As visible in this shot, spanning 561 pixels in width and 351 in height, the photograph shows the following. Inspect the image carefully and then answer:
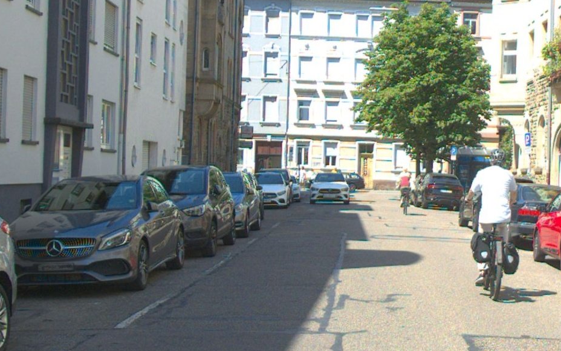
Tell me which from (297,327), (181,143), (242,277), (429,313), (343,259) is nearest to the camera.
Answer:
(297,327)

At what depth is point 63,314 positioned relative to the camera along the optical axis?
10.9 meters

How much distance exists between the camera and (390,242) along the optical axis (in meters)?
21.5

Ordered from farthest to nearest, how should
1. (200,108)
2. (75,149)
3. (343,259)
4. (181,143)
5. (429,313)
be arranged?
(200,108) > (181,143) > (75,149) > (343,259) > (429,313)

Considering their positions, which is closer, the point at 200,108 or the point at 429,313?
the point at 429,313

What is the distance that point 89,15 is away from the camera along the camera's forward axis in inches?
1028

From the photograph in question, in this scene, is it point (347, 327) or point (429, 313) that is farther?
point (429, 313)

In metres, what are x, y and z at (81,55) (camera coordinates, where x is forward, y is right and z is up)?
(26.05, -5.13, 2.95)

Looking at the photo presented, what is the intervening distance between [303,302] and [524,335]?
3.02 meters

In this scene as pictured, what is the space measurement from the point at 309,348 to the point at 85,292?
17.3 ft

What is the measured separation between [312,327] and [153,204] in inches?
173

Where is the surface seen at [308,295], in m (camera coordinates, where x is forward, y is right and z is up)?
(12.16, 0.34, -1.42)

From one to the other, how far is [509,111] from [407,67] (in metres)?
11.3

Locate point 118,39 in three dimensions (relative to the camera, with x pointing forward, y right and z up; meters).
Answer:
(30.60, -4.94, 3.98)

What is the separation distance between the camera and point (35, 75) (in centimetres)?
2264

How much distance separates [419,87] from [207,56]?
46.0 feet

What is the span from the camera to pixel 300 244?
20308mm

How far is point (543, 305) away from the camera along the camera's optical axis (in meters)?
11.6

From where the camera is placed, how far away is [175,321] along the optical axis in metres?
10.3

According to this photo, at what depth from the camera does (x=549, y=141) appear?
37.1 m

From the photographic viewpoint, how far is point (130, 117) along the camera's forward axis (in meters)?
32.8

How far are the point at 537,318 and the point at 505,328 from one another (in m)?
0.86

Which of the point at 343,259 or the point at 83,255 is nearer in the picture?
the point at 83,255
